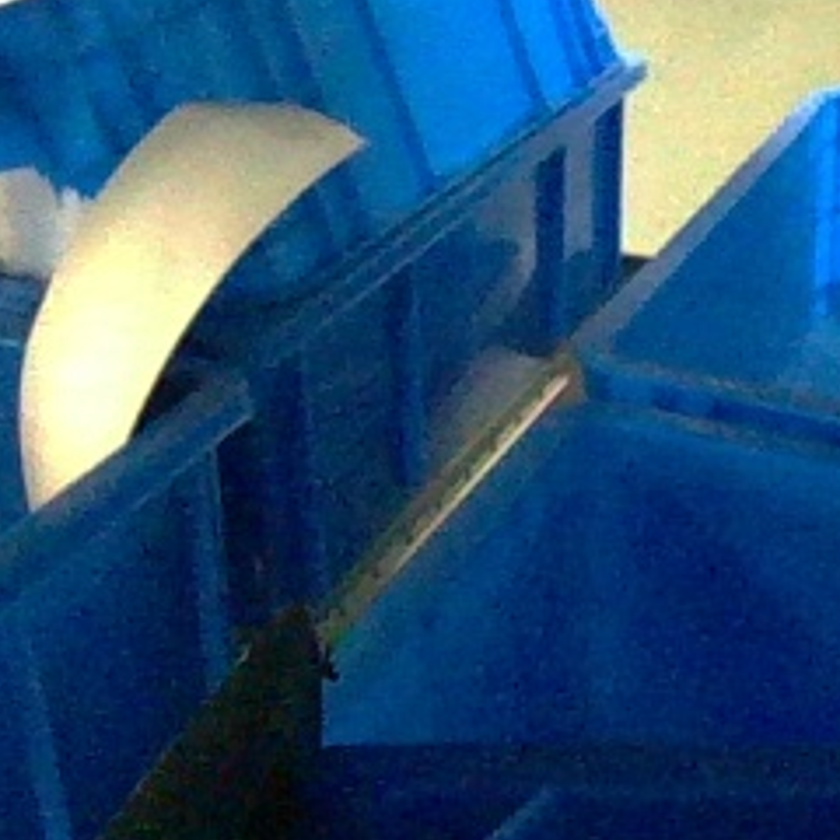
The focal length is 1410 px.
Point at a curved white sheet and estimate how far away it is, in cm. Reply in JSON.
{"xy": [152, 264], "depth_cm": 54.1}
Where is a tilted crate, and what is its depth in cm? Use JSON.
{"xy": [327, 36], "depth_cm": 67.4}
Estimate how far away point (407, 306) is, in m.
0.70
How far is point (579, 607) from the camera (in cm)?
55.5
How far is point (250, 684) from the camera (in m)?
0.09
